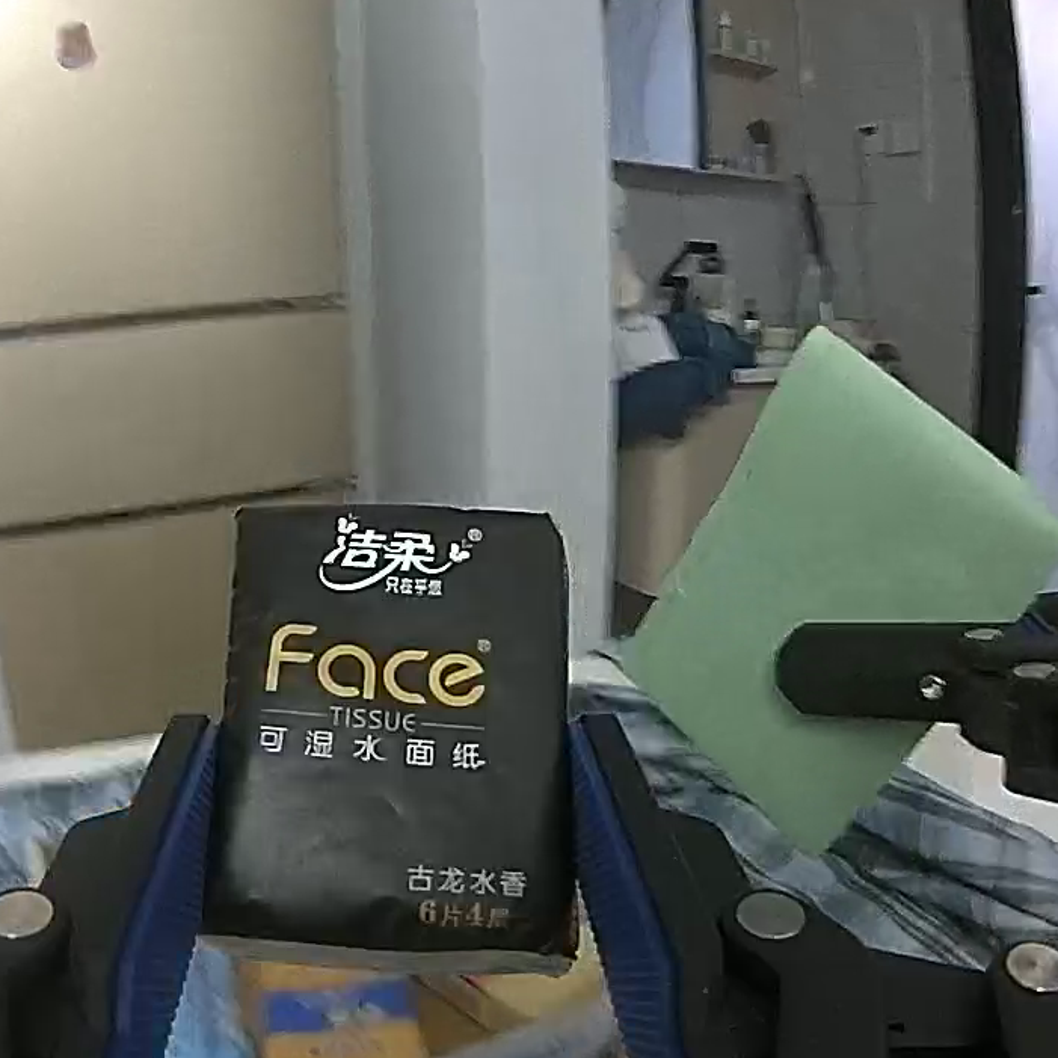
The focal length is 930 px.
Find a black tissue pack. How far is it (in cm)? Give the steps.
Pixel: (390, 823)
Edges: (223, 724), (563, 747)
Span in the image = sqrt((563 - 223)^2 + (747 - 724)^2) = 341 px
True span: about 4.3 cm
Depth = focal length * true span / span in the image = 930 * 4.3 / 341 = 11.7 cm
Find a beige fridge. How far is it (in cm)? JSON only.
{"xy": [138, 12], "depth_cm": 102.4}
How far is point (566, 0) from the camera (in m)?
1.335
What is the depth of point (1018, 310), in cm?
168.1
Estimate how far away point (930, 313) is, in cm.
188.8
